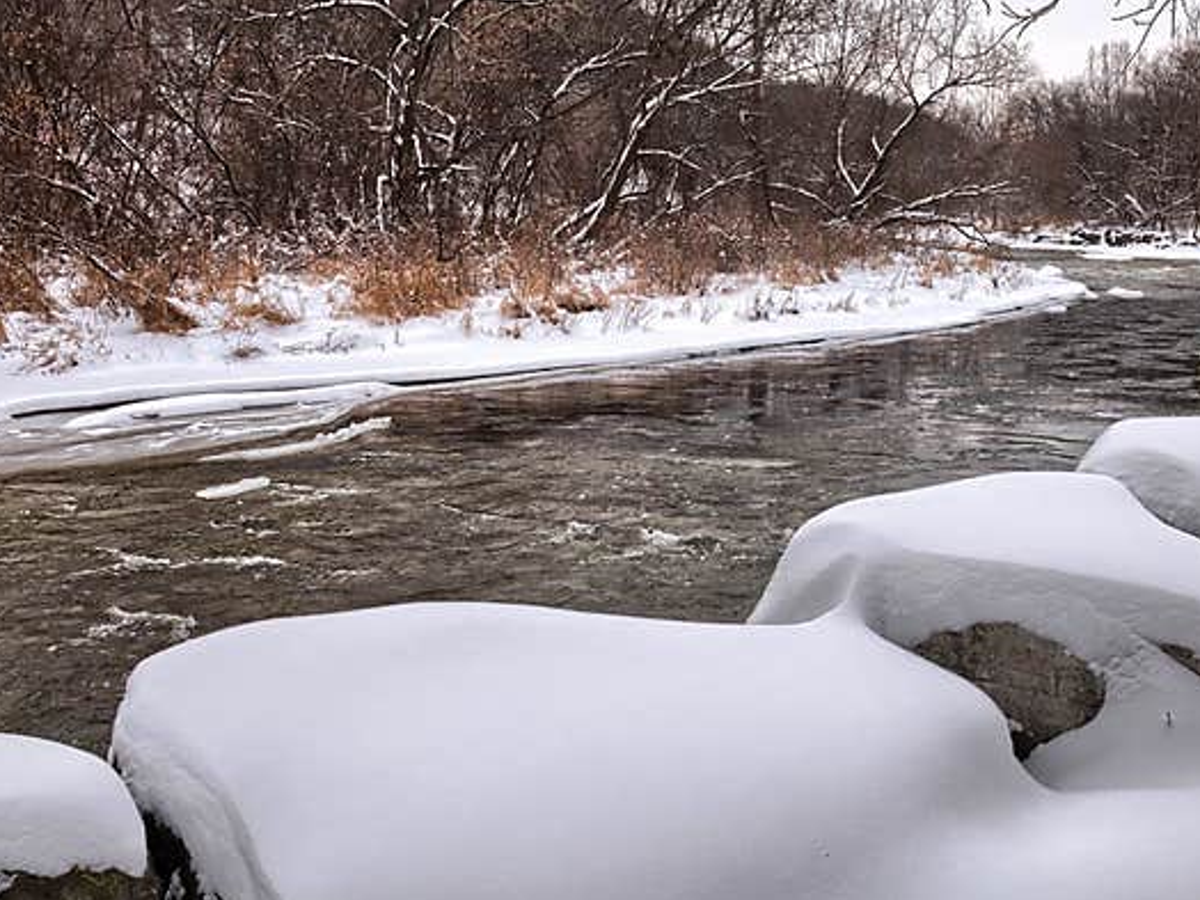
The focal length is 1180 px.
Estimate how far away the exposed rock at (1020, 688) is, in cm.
228.9
